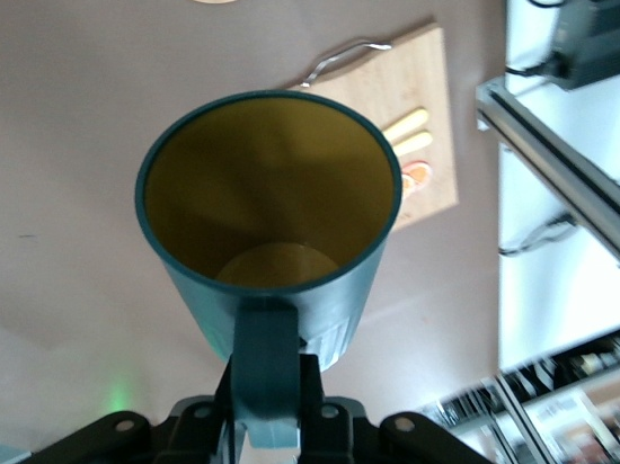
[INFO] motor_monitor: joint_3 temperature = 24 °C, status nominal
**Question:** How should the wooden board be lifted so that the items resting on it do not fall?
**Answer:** The board should be kept level and lifted slowly with support beneath it.

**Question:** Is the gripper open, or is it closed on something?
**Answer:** The gripper appears to be closed on the handle of an object.

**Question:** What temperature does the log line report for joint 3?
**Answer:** 24 °C

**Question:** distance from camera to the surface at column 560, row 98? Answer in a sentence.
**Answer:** Relative to the camera, the surface at column 560, row 98 sits at a depth of 67.8 centimeters.

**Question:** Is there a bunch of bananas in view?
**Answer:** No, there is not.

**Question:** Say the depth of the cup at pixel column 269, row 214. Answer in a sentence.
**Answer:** Seen from the camera, the cup at pixel column 269, row 214 lies at a depth of 19.1 centimeters.

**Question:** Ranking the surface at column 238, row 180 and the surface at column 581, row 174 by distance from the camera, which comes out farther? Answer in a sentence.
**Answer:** Of the surface at column 238, row 180 and the surface at column 581, row 174, the one farther from the camera is the surface at column 581, row 174.

